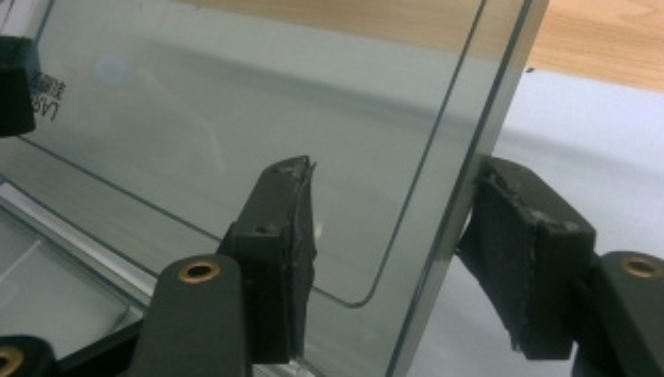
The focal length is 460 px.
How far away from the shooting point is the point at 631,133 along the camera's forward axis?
14.8cm

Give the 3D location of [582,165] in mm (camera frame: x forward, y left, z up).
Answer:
(145, -81, 8)

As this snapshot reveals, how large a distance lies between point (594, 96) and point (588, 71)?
0.048 metres

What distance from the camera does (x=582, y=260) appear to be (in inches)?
2.70

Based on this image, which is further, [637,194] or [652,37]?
[652,37]

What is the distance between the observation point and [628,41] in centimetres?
20.5

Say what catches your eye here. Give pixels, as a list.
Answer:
- lid (260, 88)

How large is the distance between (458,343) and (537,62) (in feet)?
0.491

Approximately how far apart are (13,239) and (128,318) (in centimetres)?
5.4

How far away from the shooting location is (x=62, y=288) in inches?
5.29

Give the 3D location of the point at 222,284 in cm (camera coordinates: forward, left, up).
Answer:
(6.6, 1.6, -1.4)

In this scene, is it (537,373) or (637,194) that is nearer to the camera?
(537,373)

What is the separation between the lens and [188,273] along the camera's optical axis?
0.229ft

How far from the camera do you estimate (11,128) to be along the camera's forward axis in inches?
6.63

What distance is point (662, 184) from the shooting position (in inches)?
5.24

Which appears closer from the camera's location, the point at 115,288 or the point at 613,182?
the point at 115,288

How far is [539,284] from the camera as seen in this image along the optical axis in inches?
2.76
